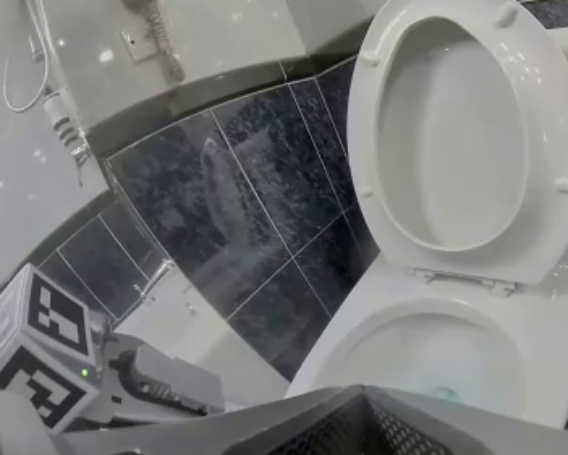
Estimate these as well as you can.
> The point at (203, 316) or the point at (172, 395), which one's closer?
the point at (172, 395)
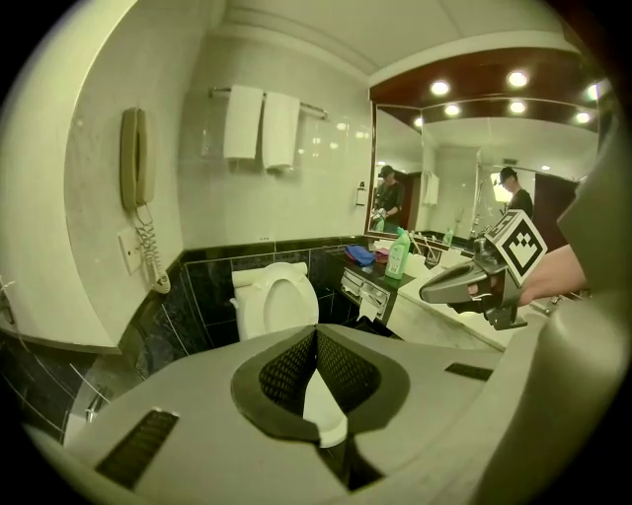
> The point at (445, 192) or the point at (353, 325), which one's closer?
the point at (353, 325)
